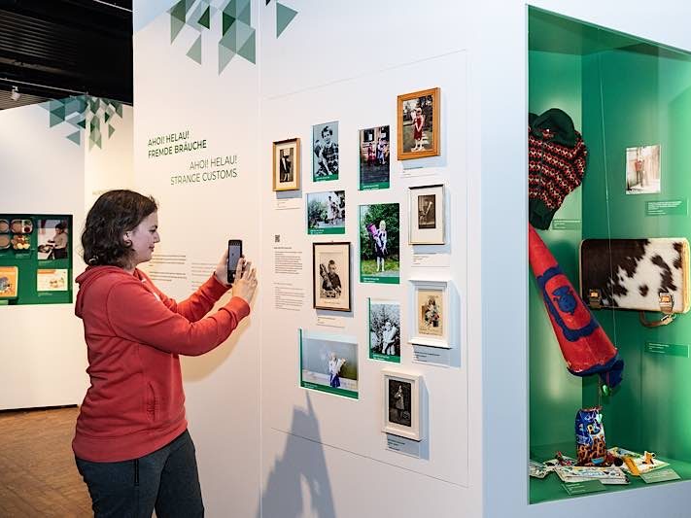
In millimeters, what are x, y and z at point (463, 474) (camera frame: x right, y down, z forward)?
(386, 709, 2293)

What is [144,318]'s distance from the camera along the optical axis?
238 centimetres

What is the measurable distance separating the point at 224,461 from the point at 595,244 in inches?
78.6

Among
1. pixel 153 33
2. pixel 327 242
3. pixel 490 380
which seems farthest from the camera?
pixel 153 33

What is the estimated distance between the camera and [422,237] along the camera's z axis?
7.80ft

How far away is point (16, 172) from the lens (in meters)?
7.42

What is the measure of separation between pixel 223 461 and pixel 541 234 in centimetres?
187

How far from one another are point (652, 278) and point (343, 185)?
1.35m

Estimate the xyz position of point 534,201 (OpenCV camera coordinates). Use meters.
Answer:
(0.71, -0.21, 2.61)

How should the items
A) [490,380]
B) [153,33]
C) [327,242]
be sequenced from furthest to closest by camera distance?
[153,33], [327,242], [490,380]

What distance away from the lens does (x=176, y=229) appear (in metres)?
3.69

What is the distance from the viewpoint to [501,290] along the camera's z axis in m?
2.27

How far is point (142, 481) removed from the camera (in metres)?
2.44

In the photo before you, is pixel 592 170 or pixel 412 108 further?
pixel 592 170

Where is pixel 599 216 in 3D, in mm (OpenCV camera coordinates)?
(1054, -178, 2903)

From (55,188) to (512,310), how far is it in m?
6.48

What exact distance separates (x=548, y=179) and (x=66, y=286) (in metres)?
6.27

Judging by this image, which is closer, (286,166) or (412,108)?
(412,108)

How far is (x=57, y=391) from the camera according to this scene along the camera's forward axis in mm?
7640

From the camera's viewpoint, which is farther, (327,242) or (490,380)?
(327,242)

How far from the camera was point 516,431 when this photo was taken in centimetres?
231

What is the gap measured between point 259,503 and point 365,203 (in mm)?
1517

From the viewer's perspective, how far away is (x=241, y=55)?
3241 millimetres
